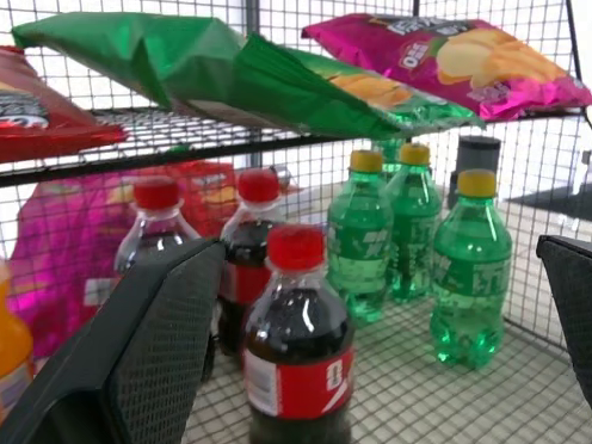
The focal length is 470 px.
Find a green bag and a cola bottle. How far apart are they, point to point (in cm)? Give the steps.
Green bag: pixel (189, 62), depth ≈ 15.3 cm
Cola bottle: pixel (297, 346), depth ≈ 23.3 cm
Offset in the image plane ≈ 12.0 cm
Depth offset = 23.3 − 15.3 = 8.0 cm
Straight-line distance = √(offset in the image plane² + depth offset²) = √(12.0² + 8.0²) = 14.4 cm
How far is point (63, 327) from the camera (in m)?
0.371
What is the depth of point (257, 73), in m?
0.145
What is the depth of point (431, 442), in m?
0.309
